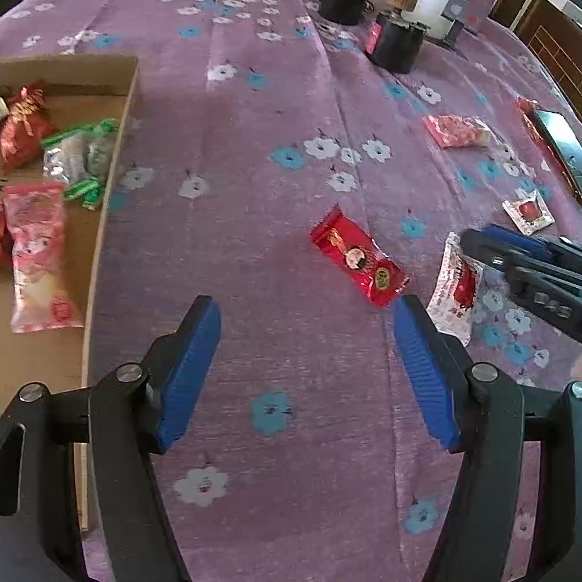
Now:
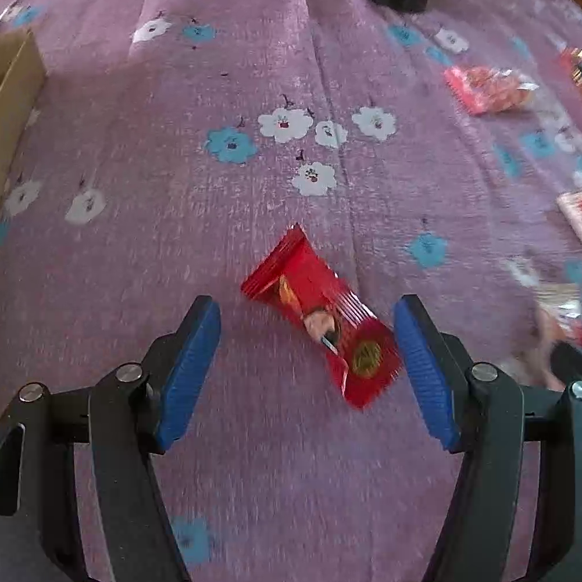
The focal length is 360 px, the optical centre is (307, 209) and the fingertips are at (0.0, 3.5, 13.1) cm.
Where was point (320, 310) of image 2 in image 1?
[356, 247]
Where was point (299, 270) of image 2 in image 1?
[342, 227]
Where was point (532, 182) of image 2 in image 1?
[484, 193]
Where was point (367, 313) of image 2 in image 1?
[382, 255]
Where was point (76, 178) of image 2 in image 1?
[182, 168]
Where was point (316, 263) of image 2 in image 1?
[351, 225]
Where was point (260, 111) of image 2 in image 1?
[304, 138]
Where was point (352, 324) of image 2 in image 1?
[373, 258]
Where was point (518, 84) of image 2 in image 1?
[476, 126]
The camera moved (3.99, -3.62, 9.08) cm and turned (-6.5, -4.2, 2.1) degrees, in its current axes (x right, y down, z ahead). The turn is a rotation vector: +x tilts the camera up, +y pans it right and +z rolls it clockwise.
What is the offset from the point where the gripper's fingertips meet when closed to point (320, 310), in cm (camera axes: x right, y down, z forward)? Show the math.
Same point in image 1: (356, 247)
Lens distortion: small
Without the rotation = (356, 247) rotated by (6.5, 4.2, -2.1) degrees = (384, 204)
Shift in y = 204 - 310 = -106 px
Pixels from centre = 204 - 209 = -5 px
Depth = (focal length * move down - pixels from centre * move ahead) / shift = (360 * (-3.62) - (-5) * 9.08) / (-106) = (-1303.2 - (-45.4)) / (-106) = -1257.8 / (-106) = 11.9 cm
Right of the camera = (x - centre x) * depth / focal length = (320 - 307) * 11.9 / 360 = 0.4 cm
Down from the camera = (y - centre y) * depth / focal length = (310 - 209) * 11.9 / 360 = 3.3 cm
Offset = (right, down, depth) - fingertips = (0.4, 3.3, 11.9) - (0.0, 3.5, 13.1) = (0.4, -0.2, -1.2) cm
Between the fingers? yes
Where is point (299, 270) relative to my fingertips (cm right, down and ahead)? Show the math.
Same point in image 1: (342, 227)
Lens distortion: small
Without the rotation = (342, 227) rotated by (6.5, 4.2, -2.1) degrees = (369, 184)
Shift in y = 184 - 270 = -86 px
Pixels from centre = 184 - 209 = -25 px
Depth = (focal length * move down - pixels from centre * move ahead) / shift = (360 * (-3.62) - (-25) * 9.08) / (-86) = (-1303.2 - (-227)) / (-86) = -1076.2 / (-86) = 12.5 cm
Right of the camera = (x - centre x) * depth / focal length = (299 - 307) * 12.5 / 360 = -0.3 cm
Down from the camera = (y - centre y) * depth / focal length = (270 - 209) * 12.5 / 360 = 2.1 cm
Offset = (right, down, depth) - fingertips = (-0.3, 2.1, 12.5) - (0.0, 3.5, 13.1) = (-0.3, -1.4, -0.6) cm
Between the fingers? maybe
